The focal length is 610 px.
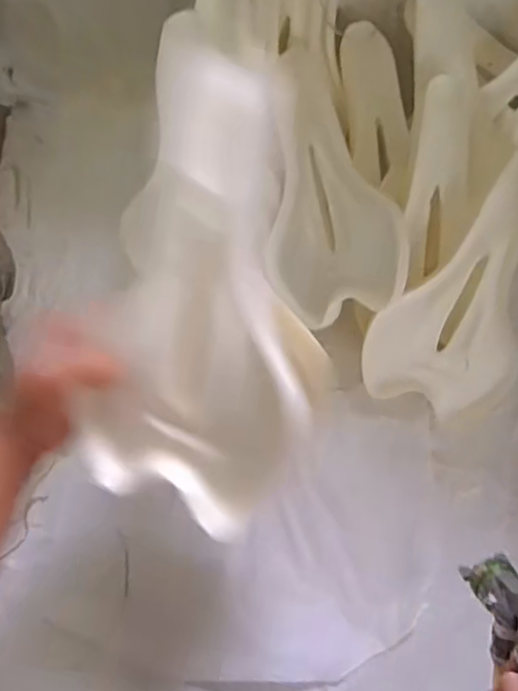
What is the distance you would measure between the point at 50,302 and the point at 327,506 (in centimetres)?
39.1

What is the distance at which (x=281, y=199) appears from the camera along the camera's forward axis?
2.070 ft

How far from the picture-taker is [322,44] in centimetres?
63.1

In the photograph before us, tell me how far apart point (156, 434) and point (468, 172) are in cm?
42.1

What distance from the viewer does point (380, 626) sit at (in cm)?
57.7

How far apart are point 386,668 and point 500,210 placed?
1.465 ft

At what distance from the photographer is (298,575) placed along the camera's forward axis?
59.9 centimetres

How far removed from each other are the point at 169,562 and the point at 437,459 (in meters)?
0.293

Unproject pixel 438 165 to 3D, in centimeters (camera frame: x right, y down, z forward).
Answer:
(17.4, -17.3, 60.1)

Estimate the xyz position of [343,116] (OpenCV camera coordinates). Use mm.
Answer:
(91, -242, 665)

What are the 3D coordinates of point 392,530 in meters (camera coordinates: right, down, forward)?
(0.135, 0.186, 0.603)

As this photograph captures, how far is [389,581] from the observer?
59.1cm

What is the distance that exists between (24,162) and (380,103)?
0.441m

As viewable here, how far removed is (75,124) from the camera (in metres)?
0.758

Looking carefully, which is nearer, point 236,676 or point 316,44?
point 236,676

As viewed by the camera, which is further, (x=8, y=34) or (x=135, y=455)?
(x=8, y=34)

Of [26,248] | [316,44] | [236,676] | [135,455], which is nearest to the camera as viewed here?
[135,455]

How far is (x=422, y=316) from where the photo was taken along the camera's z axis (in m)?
0.609

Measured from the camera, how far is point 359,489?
0.618 metres

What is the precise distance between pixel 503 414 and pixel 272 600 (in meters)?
0.308

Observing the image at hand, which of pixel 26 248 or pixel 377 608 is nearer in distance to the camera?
pixel 377 608

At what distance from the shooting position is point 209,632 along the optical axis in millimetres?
577

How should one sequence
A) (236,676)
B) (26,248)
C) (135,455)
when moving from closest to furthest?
(135,455) → (236,676) → (26,248)
